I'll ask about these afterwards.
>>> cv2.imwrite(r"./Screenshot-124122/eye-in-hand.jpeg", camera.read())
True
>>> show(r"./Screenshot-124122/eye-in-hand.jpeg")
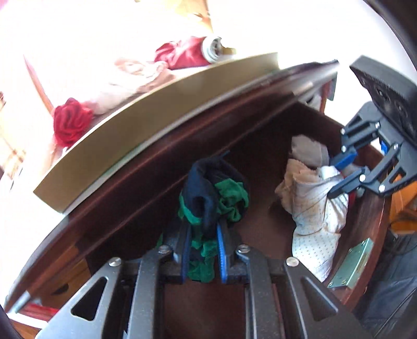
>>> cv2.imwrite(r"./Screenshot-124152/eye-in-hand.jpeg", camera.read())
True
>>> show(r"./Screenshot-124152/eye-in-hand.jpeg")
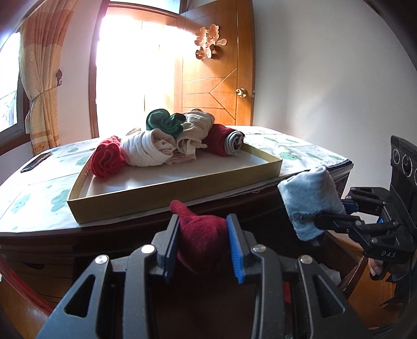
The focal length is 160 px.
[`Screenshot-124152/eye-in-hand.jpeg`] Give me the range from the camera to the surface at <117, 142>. 11.1 inches
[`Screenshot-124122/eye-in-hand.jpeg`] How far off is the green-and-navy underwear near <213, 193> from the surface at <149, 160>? 2.7 inches
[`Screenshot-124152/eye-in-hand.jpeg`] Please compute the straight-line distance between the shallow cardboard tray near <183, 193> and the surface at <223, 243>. 3.5 inches
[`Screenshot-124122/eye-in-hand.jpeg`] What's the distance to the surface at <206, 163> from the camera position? 4.2 inches
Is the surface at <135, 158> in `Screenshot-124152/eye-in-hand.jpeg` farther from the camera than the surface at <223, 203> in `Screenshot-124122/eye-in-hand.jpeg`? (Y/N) Y
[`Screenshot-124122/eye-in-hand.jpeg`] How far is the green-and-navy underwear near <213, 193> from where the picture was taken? 3.7 inches
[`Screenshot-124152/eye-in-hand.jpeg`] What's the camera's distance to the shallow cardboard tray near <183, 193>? 7.0 inches
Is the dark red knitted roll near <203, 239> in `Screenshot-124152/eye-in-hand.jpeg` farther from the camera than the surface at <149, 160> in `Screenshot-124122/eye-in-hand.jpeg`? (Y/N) N
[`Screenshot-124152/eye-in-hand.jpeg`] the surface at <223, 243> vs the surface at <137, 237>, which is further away The surface at <137, 237>
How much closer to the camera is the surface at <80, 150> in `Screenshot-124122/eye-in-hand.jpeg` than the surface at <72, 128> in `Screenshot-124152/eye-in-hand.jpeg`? 28.6 inches
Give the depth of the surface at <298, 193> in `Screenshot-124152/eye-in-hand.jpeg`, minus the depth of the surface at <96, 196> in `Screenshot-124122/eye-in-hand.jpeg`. 2.6 inches
